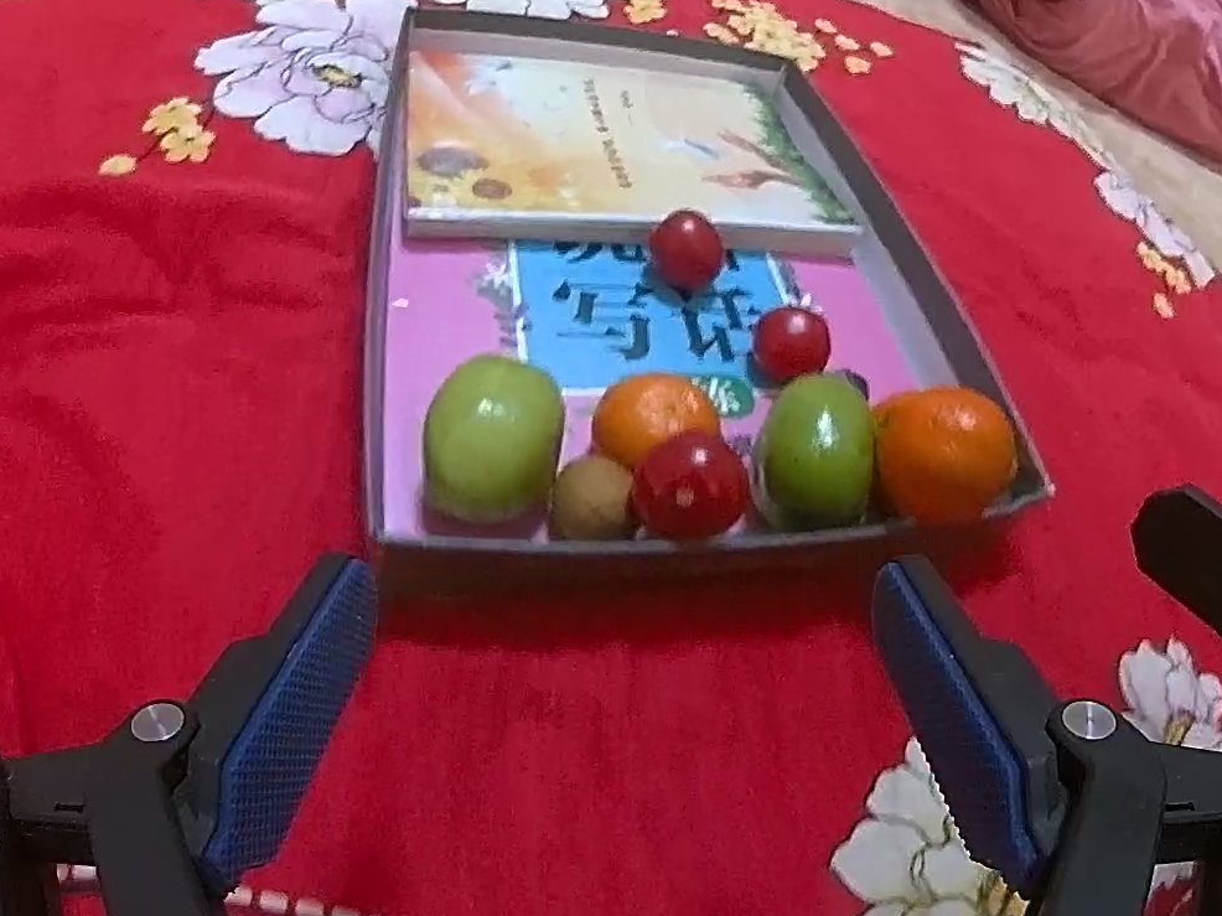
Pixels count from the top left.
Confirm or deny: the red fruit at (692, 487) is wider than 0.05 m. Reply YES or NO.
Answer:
NO
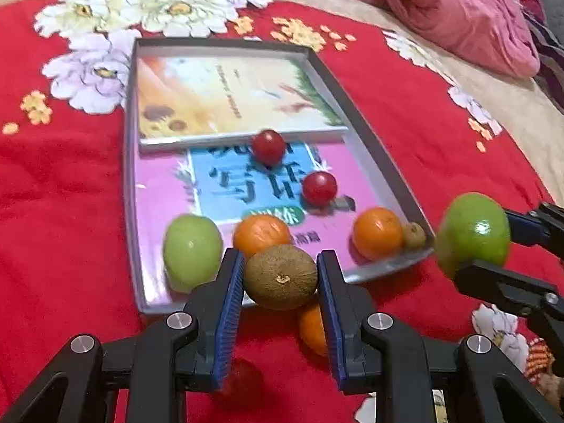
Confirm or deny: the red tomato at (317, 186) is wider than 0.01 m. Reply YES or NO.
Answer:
YES
